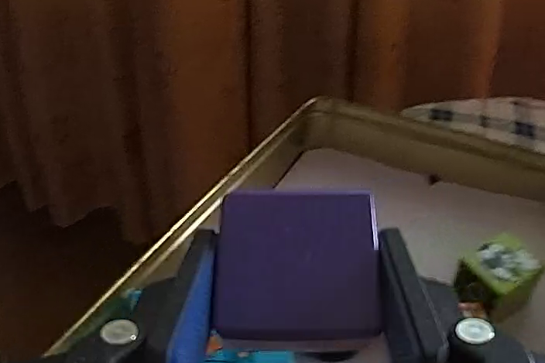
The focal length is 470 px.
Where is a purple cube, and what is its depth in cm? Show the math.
Location: (299, 255)
Edge pixels: (215, 269), (378, 269)
Size in the image = 378 - 215 = 163 px
Physical size ~ 3.8 cm
Distance = focal length * physical size / size in the image = 470 * 3.8 / 163 = 11.0 cm
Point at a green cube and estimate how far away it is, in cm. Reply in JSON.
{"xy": [496, 276], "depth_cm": 20.4}
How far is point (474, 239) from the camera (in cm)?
27.3
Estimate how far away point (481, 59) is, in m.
0.665
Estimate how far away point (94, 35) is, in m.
0.791
